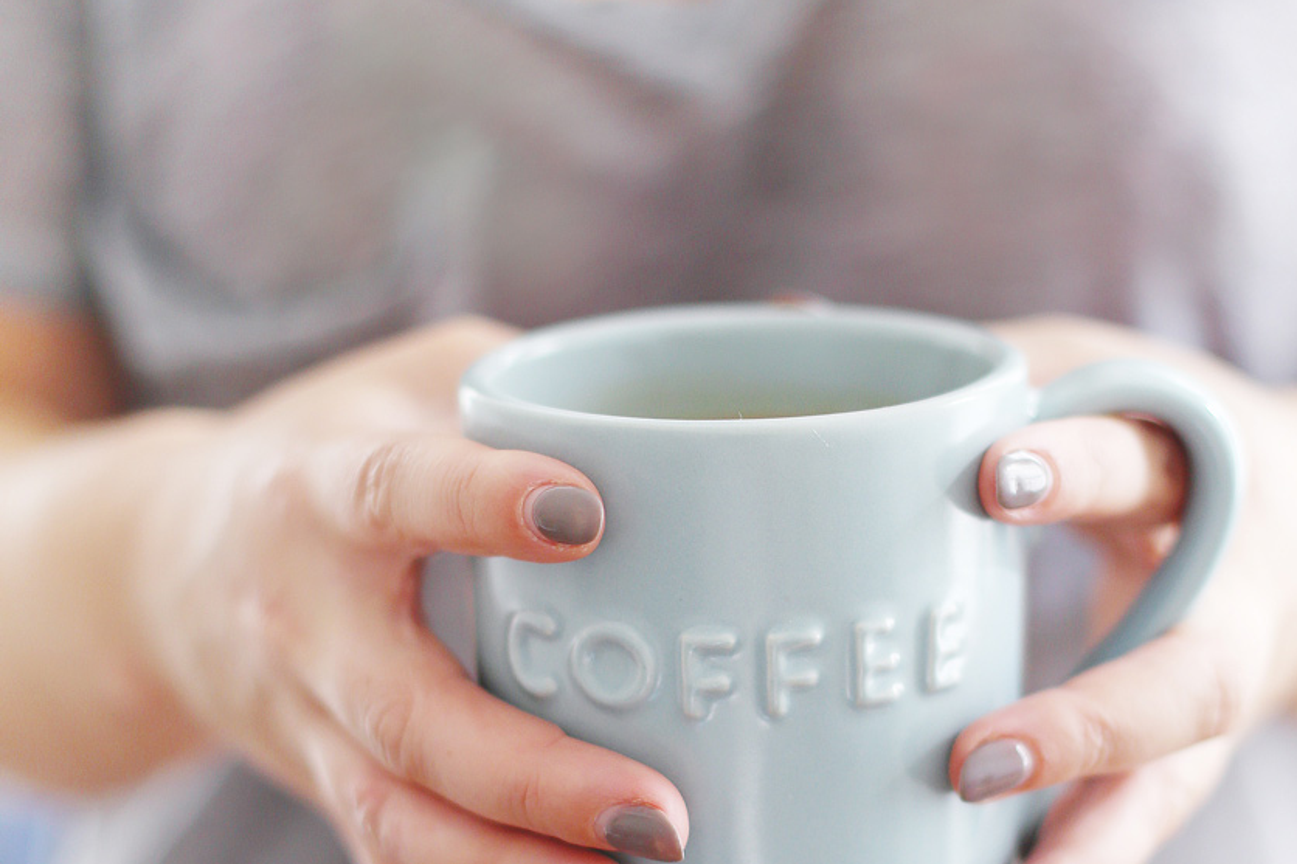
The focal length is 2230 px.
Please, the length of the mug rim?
Probably 9.0 centimetres.
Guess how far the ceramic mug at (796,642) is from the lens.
The ceramic mug at (796,642) sits about 32.5 centimetres away.
